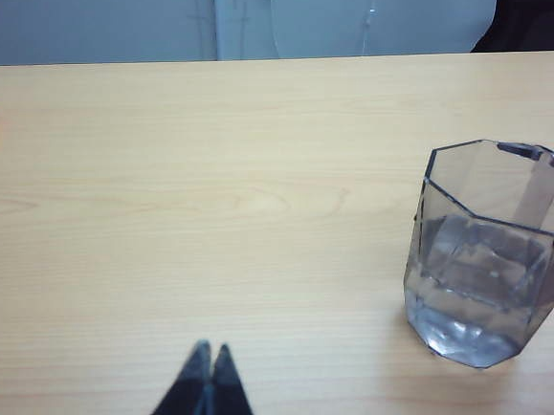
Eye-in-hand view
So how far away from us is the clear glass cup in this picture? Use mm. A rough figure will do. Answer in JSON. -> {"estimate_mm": 204}
